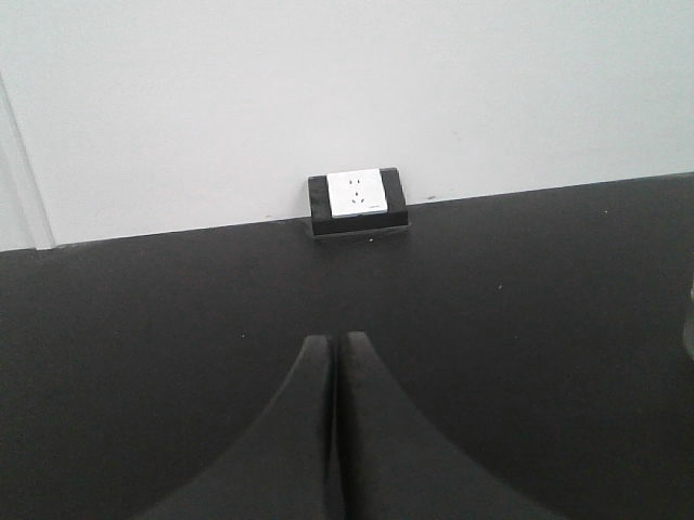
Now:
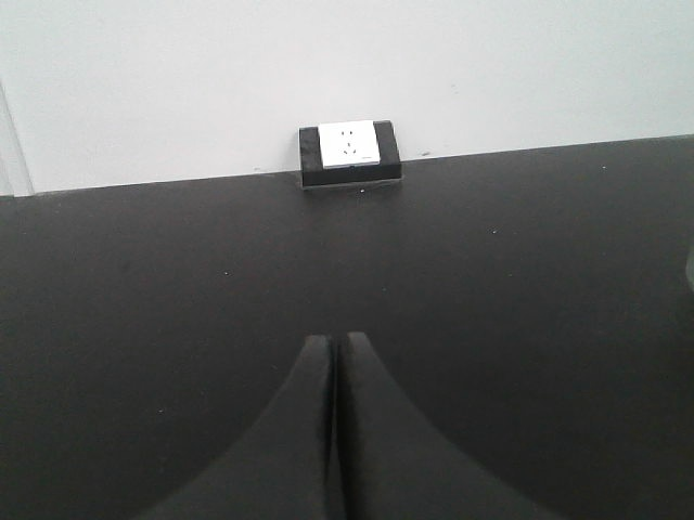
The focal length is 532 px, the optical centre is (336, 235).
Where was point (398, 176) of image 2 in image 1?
[405, 223]
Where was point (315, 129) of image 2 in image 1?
[323, 178]
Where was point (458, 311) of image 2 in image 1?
[465, 372]
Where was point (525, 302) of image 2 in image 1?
[529, 362]
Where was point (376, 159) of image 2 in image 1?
[384, 208]
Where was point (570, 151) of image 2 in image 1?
[571, 192]
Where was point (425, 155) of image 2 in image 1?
[431, 198]
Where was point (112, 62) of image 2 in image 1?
[129, 121]
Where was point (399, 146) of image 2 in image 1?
[405, 192]
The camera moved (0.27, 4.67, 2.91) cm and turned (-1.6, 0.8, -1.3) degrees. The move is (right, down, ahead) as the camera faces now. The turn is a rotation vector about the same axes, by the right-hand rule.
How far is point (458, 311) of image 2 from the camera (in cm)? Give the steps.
In image 1: (465, 372)
Lens distortion: small
Without the rotation = (465, 372) rotated by (1.6, -0.8, 1.3) degrees = (453, 359)
Parallax in y = 359 − 311 = 48 px
Pixels from centre = 359 − 235 = 124 px
Depth = (focal length × move down − pixels from centre × move ahead) ÷ parallax = (532 × 4.67 − 124 × 2.91) ÷ 48 = (2484.44 − 360.84) ÷ 48 = 2123.6 ÷ 48 = 44.2 cm
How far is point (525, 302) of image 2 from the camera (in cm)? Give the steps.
In image 1: (529, 362)
Lens distortion: small
Without the rotation = (529, 362) rotated by (1.6, -0.8, 1.3) degrees = (517, 350)
Parallax in y = 350 − 302 = 48 px
Pixels from centre = 350 − 235 = 115 px
Depth = (focal length × move down − pixels from centre × move ahead) ÷ parallax = (532 × 4.67 − 115 × 2.91) ÷ 48 = (2484.44 − 334.65) ÷ 48 = 2149.79 ÷ 48 = 44.8 cm
